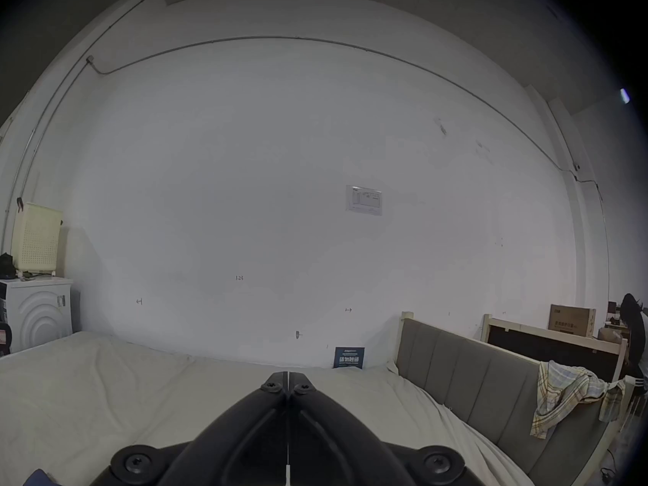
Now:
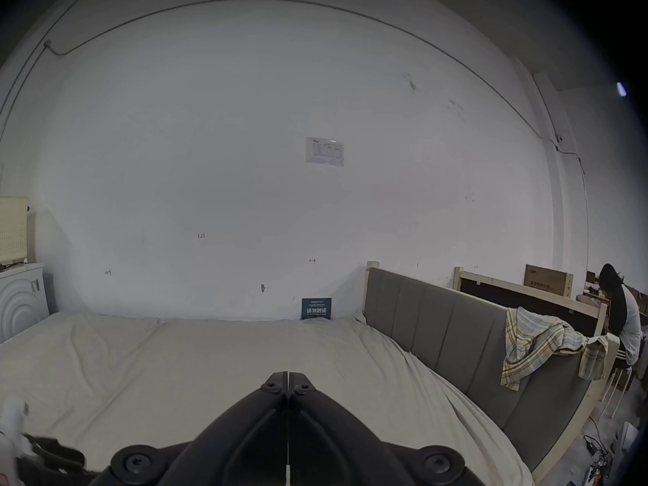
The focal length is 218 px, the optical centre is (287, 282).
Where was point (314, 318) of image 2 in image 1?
[346, 367]
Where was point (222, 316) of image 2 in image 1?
[254, 359]
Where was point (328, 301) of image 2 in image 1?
[361, 350]
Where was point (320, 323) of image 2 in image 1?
[352, 372]
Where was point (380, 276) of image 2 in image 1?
[415, 327]
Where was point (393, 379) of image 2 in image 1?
[427, 432]
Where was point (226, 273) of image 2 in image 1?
[262, 317]
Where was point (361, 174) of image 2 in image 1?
[398, 224]
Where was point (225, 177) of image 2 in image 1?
[266, 222]
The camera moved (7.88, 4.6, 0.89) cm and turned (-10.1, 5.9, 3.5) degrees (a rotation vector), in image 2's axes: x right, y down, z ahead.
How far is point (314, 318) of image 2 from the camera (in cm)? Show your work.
Same point in image 1: (346, 367)
Lens distortion: too large to triangulate
Depth ≈ 122.9 cm
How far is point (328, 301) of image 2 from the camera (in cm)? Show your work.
Same point in image 1: (361, 350)
Lens distortion: small
Without the rotation = (361, 350) rotated by (10.1, -5.9, -3.5) degrees = (337, 305)
Shift in x = 337 - 328 = 9 px, too small to triangulate
Depth ≈ 125.7 cm
